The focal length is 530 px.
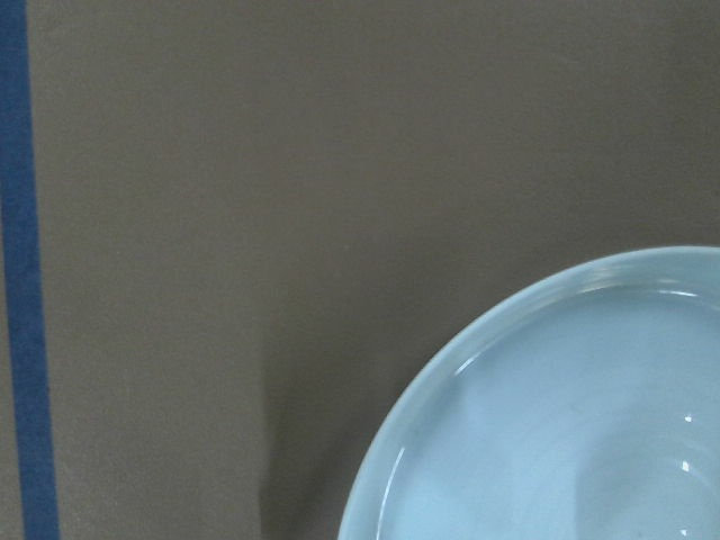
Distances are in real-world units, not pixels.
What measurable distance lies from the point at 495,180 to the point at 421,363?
2.29 inches

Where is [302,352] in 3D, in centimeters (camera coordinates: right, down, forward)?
(-1.7, 2.1, 15.5)

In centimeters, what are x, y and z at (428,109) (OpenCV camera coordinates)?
(2.0, -4.9, 15.3)

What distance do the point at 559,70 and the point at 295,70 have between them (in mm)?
77

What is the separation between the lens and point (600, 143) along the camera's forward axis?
0.156 metres

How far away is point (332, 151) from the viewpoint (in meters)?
0.152

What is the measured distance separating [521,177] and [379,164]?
1.65 inches

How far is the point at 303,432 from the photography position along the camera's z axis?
0.156 m

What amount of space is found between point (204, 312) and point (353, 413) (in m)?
0.053

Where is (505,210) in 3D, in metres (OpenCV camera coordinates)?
(0.043, -0.020, 0.156)

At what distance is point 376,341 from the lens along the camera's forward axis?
15.6 cm

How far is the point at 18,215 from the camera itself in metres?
0.148

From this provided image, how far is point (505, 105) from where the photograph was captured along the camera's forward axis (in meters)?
0.154

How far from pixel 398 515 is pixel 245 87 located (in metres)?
0.131

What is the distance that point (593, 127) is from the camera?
15.6 centimetres

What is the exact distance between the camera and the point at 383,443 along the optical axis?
15.6 centimetres

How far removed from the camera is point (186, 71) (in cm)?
14.8

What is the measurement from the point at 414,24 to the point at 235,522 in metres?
0.154
